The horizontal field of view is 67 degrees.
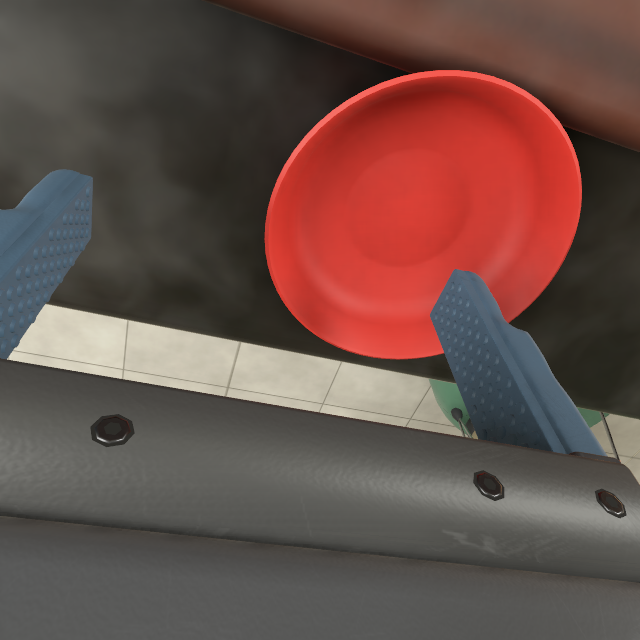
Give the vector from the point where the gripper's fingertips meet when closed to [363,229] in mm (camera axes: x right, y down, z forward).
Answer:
(30, -15, 43)

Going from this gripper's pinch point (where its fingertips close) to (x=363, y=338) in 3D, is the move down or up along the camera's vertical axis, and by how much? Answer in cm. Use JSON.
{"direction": "down", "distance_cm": 2.9}

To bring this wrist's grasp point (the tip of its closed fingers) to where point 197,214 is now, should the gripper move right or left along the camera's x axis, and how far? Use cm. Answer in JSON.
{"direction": "left", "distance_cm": 3.7}

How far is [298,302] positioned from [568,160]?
104 mm

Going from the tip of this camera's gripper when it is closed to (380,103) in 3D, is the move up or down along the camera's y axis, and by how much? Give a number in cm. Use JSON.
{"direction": "up", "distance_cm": 5.0}

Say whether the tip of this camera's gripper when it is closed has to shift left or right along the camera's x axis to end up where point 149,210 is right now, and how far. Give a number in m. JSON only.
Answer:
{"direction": "left", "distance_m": 0.055}

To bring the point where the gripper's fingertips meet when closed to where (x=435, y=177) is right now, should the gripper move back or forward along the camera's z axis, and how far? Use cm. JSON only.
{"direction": "forward", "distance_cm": 3.1}

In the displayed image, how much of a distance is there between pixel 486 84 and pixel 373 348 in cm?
10.4

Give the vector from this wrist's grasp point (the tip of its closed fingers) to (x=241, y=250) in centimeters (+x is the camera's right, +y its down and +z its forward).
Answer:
(-2.1, -0.9, 5.3)

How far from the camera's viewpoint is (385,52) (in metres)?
0.142

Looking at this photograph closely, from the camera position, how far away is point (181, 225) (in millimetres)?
196

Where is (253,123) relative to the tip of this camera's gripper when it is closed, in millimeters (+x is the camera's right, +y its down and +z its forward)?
(-12, -50, 23)

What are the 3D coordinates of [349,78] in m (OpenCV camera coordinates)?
(0.010, -0.083, 0.166)

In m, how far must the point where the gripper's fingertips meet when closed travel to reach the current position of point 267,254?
0.019

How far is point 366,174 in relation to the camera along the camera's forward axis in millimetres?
180

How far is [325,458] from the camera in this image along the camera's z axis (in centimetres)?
6.3

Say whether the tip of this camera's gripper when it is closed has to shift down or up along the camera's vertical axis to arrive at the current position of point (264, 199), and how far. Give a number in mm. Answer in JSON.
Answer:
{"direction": "up", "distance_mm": 27}

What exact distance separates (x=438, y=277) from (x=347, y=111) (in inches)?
3.48

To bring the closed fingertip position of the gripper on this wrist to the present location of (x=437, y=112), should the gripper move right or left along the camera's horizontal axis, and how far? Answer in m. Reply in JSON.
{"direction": "right", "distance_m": 0.052}

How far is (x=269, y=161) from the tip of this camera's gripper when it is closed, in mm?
50
